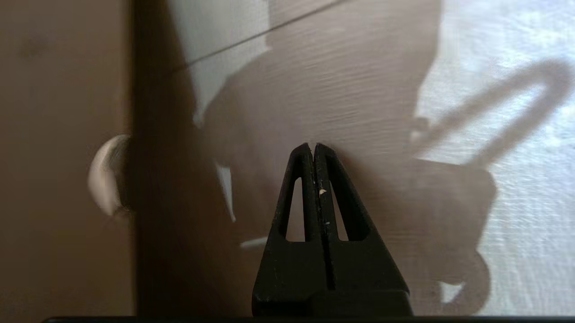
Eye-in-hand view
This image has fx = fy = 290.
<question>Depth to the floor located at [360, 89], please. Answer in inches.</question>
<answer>Roughly 5.0 inches</answer>
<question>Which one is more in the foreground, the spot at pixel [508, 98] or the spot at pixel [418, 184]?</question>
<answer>The spot at pixel [508, 98]</answer>
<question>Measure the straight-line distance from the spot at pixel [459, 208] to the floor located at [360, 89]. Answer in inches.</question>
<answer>Roughly 2.6 inches</answer>
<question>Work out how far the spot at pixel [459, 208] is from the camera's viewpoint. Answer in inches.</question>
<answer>Roughly 4.6 inches</answer>
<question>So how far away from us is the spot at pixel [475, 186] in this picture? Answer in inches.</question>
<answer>Roughly 4.5 inches</answer>
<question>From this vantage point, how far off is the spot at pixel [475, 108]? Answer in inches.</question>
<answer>Roughly 4.2 inches</answer>
